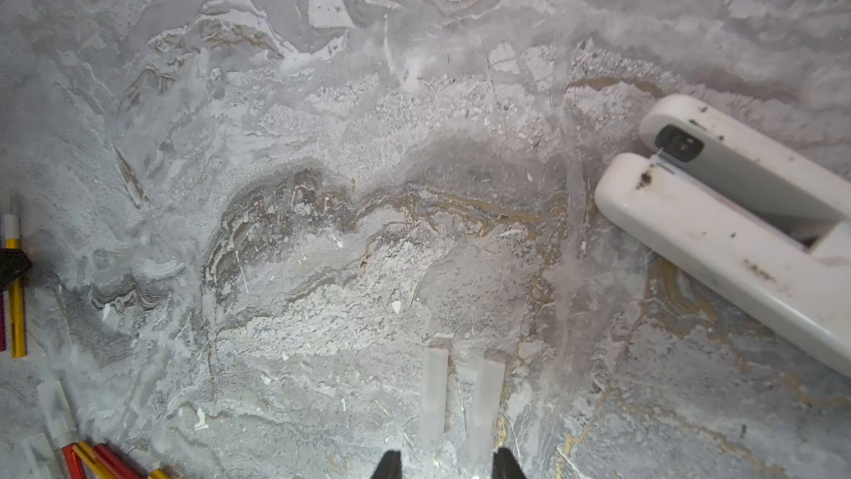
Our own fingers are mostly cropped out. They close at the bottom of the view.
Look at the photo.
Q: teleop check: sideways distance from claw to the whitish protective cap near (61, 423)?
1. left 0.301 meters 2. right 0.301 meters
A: 1
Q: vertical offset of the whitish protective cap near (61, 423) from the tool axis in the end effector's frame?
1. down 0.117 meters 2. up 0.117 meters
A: 1
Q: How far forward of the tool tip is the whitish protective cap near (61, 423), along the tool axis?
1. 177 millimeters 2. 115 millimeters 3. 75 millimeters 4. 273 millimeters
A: 2
